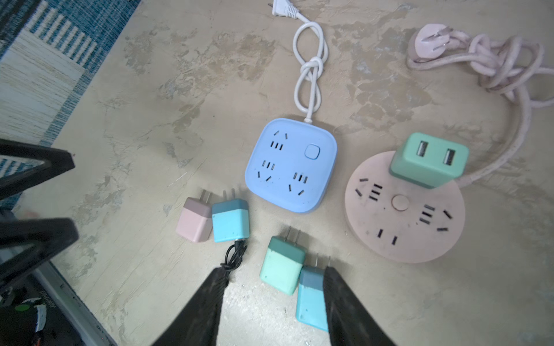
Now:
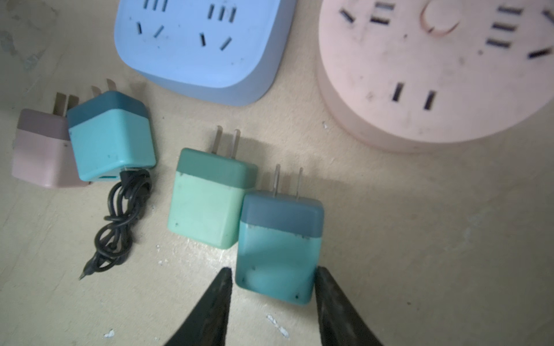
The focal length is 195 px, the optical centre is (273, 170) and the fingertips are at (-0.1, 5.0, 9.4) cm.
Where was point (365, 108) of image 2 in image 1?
[364, 238]
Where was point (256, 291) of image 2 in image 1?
[306, 323]
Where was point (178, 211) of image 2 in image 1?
[267, 270]
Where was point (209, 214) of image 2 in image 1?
[284, 275]
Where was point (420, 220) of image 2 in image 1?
[396, 298]
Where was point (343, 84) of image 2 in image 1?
[355, 224]
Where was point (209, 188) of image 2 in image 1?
[285, 261]
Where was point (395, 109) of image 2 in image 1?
[378, 241]
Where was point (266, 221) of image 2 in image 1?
[312, 285]
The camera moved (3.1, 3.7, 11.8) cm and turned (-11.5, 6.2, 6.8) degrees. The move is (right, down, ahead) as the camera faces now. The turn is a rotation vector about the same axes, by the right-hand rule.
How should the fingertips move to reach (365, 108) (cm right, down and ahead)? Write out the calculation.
Same point in image 1: (364, 238)
Lens distortion: small, but non-square pixels can throw off triangulation
Estimated depth ~ 8.5 cm
Right of the camera ~ 4.0 cm
Down from the camera ~ -2.5 cm
From the fingertips = (right, down, depth) - fingertips = (4.0, -2.5, 8.5) - (-0.1, 5.0, 9.4) = (4.1, -7.5, -0.9) cm
Is that point where the fingertips would close? no
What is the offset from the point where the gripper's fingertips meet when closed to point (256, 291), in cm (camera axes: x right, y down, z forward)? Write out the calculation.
Same point in image 1: (306, 323)
Lens distortion: small
Without the rotation = (306, 323) rotated by (11.5, -6.2, -6.8) degrees = (295, 263)
Disparity in x = 295 - 256 = 39 px
Pixels from centre = 295 - 273 = 22 px
Depth = (focal length * move right - pixels from centre * move ahead) / disparity = (195 * 3.1 - 22 * 11.8) / 39 = (604.5 - 259.6) / 39 = 344.9 / 39 = 8.8 cm
Right of the camera ~ -0.8 cm
Down from the camera ~ 5.1 cm
From the fingertips = (right, down, depth) - fingertips = (-0.8, 5.1, 8.8) - (-0.1, 5.0, 9.4) = (-0.7, 0.1, -0.6) cm
Is that point where the fingertips would close? yes
